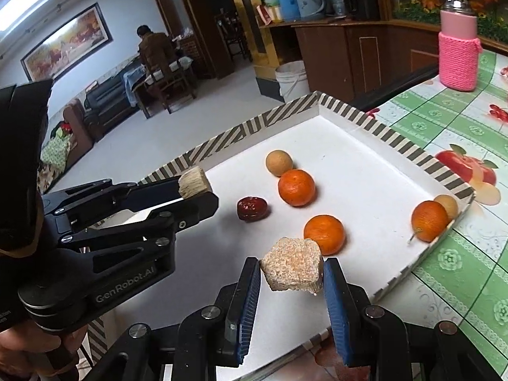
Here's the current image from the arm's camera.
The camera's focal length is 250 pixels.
**Question:** How far should the jaws open to grab the red date at (x=250, y=208), in mm? Leave out the unit.
**Answer:** 28

**Question:** Depth-wise, the tray or the orange fruit at (x=325, y=230): which comes first?
**Answer:** orange fruit

